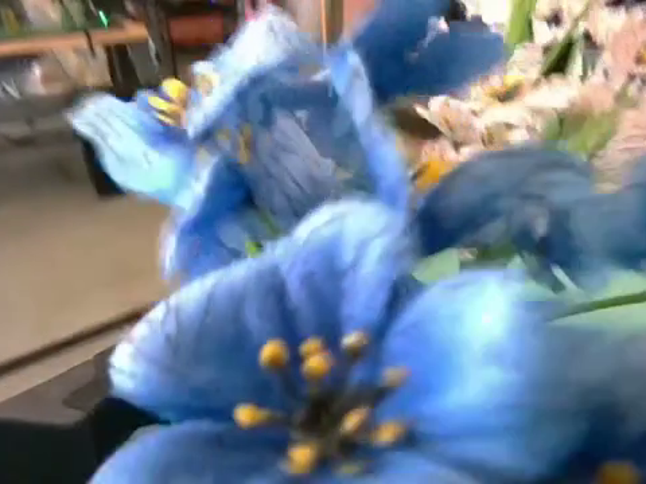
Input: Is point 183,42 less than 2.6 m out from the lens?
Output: no
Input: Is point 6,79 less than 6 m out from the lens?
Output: yes
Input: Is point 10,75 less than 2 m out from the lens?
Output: no
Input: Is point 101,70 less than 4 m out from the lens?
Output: yes
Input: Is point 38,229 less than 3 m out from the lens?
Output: yes
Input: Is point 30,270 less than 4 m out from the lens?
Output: yes
